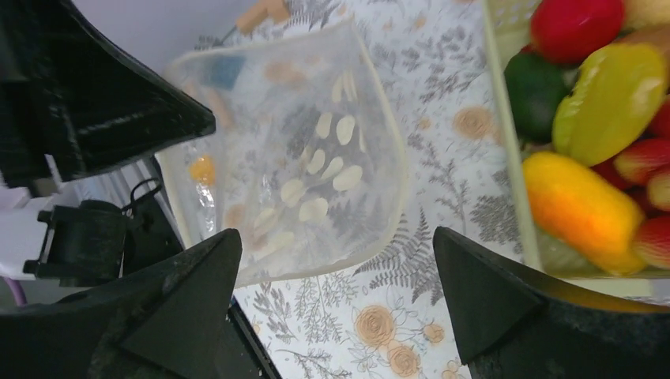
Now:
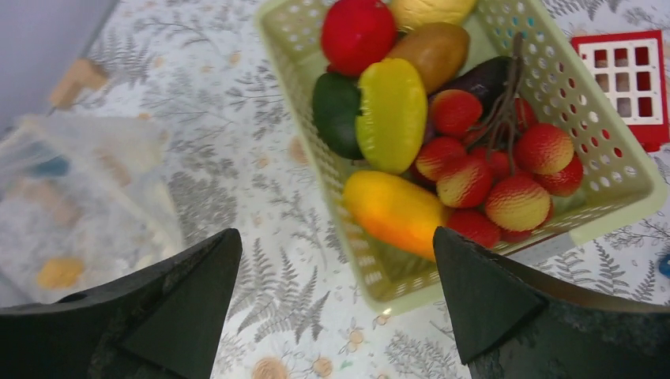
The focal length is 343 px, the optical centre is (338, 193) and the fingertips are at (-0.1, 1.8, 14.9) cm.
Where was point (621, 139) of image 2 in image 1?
out of view
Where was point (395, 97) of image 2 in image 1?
[626, 84]
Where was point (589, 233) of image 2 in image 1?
out of view
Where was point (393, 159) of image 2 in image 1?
[593, 148]
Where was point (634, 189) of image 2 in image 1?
out of view
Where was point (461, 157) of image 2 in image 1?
out of view
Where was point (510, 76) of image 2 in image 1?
out of view
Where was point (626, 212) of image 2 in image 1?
out of view
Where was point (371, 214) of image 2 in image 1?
[552, 196]
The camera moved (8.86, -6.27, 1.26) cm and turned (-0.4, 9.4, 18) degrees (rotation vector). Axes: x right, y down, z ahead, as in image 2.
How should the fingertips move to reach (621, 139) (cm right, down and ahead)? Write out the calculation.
In image 1: out of view, so can't triangulate
Depth ≈ 22.7 cm
Right of the camera ≈ 19.0 cm
Down from the camera ≈ -3.6 cm
From the fingertips = (right, down, depth) - fingertips = (19.0, -3.6, 22.7) - (-0.1, 1.8, 14.9) = (19.1, -5.4, 7.8) cm
Between the fingers? no
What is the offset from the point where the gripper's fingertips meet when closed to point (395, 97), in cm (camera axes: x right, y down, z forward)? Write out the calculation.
In image 1: (626, 84)
Lens distortion: small
Corrected for the turn = (626, 84) rotated by (0.4, -9.4, -18) degrees = (501, 25)
Parallax in x = 501 - 395 = 106 px
Pixels from centre = 501 - 338 = 163 px
Depth = (focal length * move right - pixels from centre * move ahead) / parallax = (343 * 8.86 - 163 * 1.26) / 106 = (3038.98 - 205.38) / 106 = 2833.6 / 106 = 26.7 cm
Right of the camera = (x - centre x) * depth / focal length = (395 - 338) * 26.7 / 343 = 4.4 cm
Down from the camera = (y - centre y) * depth / focal length = (97 - 193) * 26.7 / 343 = -7.5 cm
From the fingertips = (right, down, depth) - fingertips = (4.4, -7.5, 26.7) - (-0.1, 1.8, 14.9) = (4.5, -9.3, 11.8) cm
Between the fingers? no
